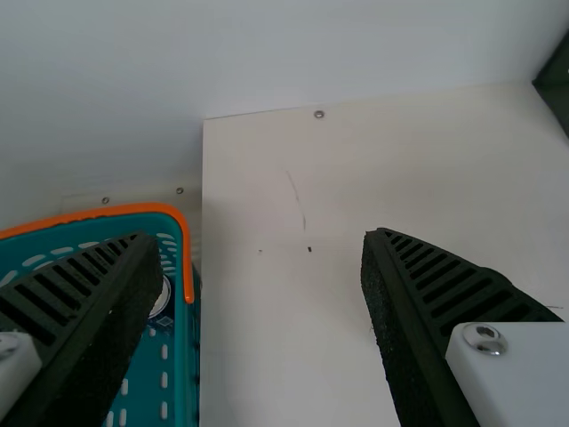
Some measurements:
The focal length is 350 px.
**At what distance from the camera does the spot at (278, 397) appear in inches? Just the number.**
13.1

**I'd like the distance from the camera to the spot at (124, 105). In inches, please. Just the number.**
18.4

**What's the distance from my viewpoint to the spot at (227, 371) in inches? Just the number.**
13.7

